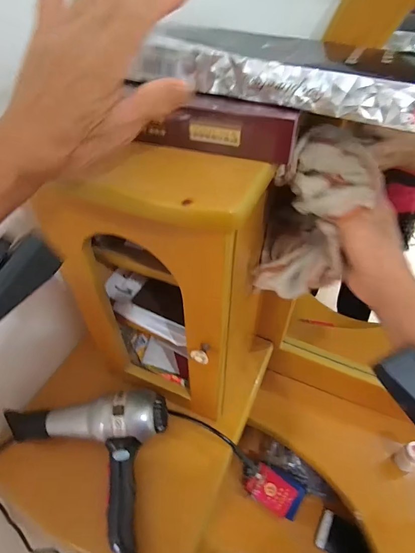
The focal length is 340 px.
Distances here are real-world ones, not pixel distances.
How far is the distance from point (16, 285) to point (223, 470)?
48.8 centimetres

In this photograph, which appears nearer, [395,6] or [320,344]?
[395,6]

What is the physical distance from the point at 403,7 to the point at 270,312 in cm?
45.7

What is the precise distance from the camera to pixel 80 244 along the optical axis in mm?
383

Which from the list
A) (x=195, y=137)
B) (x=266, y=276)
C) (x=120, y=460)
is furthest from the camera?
(x=120, y=460)

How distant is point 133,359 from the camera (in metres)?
0.64

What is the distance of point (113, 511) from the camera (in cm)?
48.4

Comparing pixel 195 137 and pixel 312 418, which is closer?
pixel 195 137

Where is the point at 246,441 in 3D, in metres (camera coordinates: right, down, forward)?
(0.091, 0.385, 0.794)

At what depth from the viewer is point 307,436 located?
28.25 inches

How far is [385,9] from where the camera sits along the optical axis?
0.972ft

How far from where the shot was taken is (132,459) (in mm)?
519

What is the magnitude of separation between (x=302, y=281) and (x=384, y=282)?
0.258 ft

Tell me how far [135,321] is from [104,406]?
14.3 cm

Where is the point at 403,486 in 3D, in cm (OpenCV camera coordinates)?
(35.3, 37.8, 61.5)

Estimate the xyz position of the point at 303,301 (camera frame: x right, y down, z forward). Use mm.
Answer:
(303, 80, 1074)

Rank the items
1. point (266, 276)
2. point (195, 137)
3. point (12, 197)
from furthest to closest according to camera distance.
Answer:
point (266, 276) > point (195, 137) > point (12, 197)

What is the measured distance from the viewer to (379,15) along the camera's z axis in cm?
30.0

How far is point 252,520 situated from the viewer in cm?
73.4

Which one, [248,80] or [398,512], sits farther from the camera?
[398,512]

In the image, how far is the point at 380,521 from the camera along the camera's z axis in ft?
2.01

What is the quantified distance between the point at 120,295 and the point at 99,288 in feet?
0.20

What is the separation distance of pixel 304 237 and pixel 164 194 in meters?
0.18
